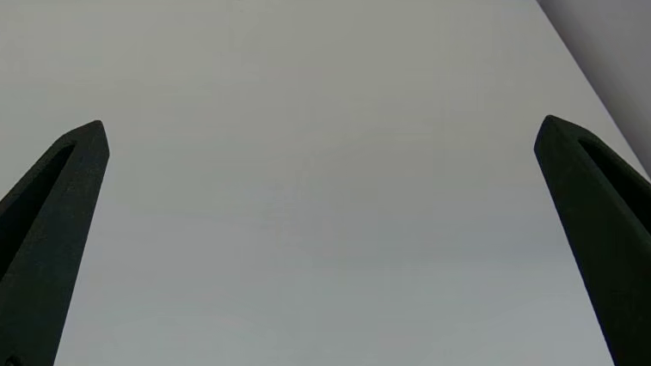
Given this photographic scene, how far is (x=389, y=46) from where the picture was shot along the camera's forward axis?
2.079ft

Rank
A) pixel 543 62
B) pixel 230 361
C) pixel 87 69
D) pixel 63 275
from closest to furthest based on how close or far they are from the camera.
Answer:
pixel 63 275 → pixel 230 361 → pixel 87 69 → pixel 543 62

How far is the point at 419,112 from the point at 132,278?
311 mm

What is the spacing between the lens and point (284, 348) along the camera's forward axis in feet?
1.163

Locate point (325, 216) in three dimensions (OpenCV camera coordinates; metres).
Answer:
(-0.002, 0.026, 0.438)

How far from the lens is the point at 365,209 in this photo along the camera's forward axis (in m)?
0.448

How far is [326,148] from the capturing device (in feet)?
1.636

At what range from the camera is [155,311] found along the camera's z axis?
0.365 metres

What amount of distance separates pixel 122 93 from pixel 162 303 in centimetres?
25.9

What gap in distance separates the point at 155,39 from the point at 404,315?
0.426 metres

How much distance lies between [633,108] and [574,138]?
550 mm

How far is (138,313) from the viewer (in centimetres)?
36.3

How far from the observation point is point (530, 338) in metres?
0.376

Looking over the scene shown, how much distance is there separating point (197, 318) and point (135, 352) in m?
0.044

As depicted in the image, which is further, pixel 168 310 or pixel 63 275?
pixel 168 310

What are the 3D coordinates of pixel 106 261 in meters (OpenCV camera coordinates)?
(-0.159, 0.057, 0.390)

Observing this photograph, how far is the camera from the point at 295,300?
38.1cm

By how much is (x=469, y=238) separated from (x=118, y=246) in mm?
263

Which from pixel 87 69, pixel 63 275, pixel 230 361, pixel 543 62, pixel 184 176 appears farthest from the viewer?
pixel 543 62

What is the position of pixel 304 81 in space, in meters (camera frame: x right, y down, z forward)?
(-0.024, -0.106, 0.574)

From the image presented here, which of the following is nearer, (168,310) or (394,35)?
(168,310)

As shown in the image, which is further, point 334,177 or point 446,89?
point 446,89

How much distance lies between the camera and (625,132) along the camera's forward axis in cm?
60.6
